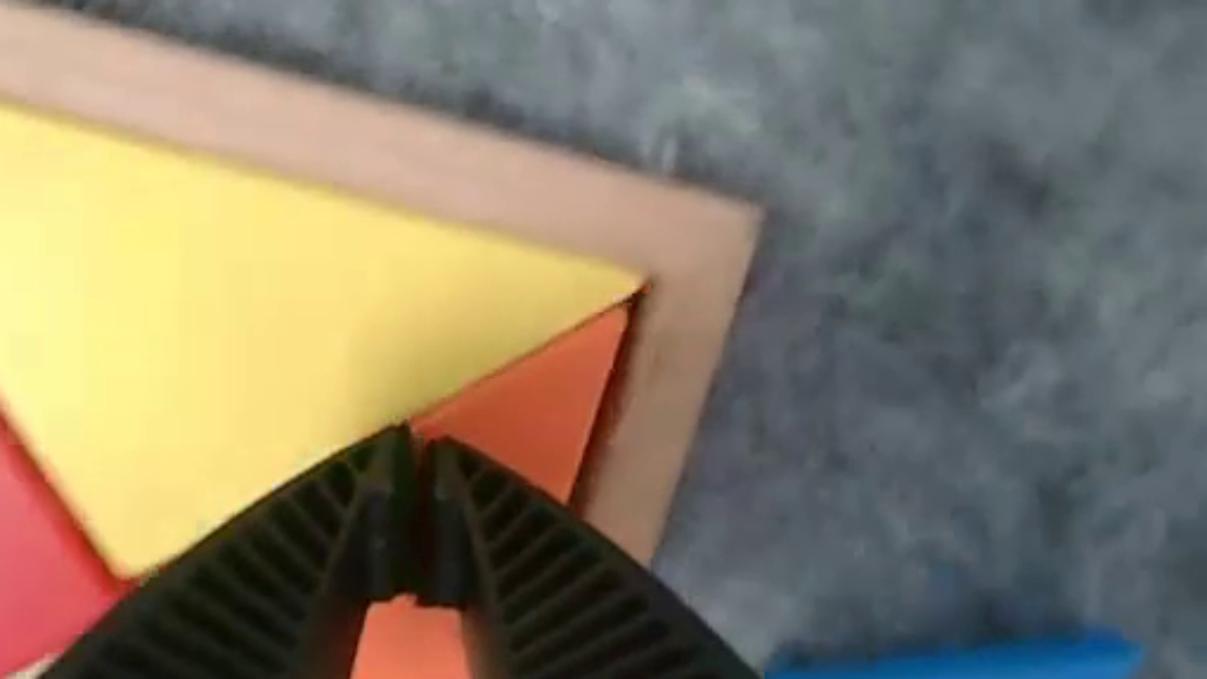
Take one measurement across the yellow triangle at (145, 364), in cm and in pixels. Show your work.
Real size ≈ 4.6 cm
Opposite edges: (98, 544), (201, 158)
Size in pixels = √((201 − 98)² + (544 − 158)²) = 400 px
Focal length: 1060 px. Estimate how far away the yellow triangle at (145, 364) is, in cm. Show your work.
Depth = focal length × real size / size in pixels = 1060 × 4.6 / 400 = 12.2 cm
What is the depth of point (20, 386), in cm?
11.7
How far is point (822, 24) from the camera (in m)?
0.12
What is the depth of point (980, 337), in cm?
13.4
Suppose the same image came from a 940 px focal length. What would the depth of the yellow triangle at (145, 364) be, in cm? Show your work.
Depth = focal length × real size / size in pixels = 940 × 4.6 / 400 = 10.8 cm
